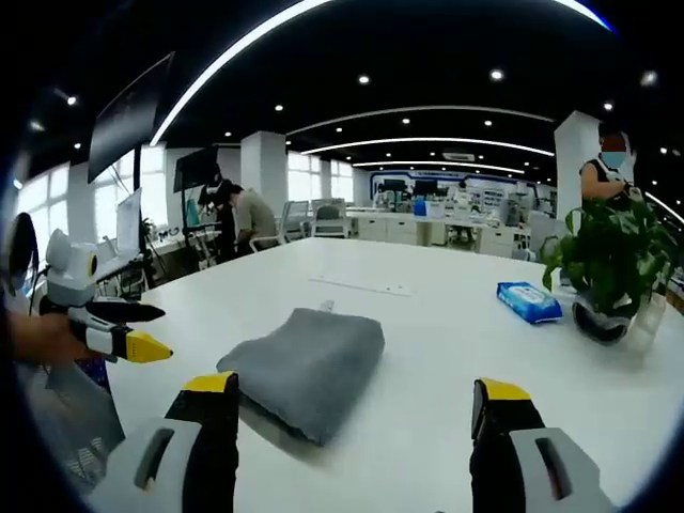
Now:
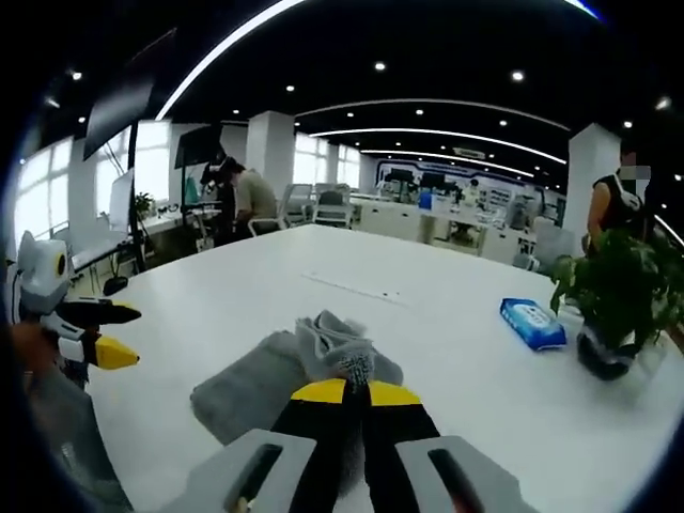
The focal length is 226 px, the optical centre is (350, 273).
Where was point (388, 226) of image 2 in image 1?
[386, 235]
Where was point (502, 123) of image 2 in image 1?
[488, 123]
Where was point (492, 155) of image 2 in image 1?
[481, 156]
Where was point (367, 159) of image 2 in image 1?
[359, 173]
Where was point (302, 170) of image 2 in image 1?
[297, 188]
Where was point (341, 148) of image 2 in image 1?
[333, 163]
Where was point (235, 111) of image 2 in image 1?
[227, 134]
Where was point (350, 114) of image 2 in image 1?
[338, 129]
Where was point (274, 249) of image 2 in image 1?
[279, 260]
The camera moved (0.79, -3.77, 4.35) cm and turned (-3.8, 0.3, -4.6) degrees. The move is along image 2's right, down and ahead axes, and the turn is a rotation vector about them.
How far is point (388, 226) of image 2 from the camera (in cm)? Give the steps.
Same point in image 1: (386, 235)
Lens distortion: small
Corrected for the turn = (386, 235) rotated by (3.8, -0.3, 4.6) degrees = (389, 222)
Disparity in y = 222 − 226 = -4 px, too small to triangulate
Depth by eye ≈ 266.3 cm
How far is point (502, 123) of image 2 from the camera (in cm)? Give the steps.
Same point in image 1: (488, 123)
Lens distortion: too large to triangulate
Depth by eye ≈ 287.1 cm
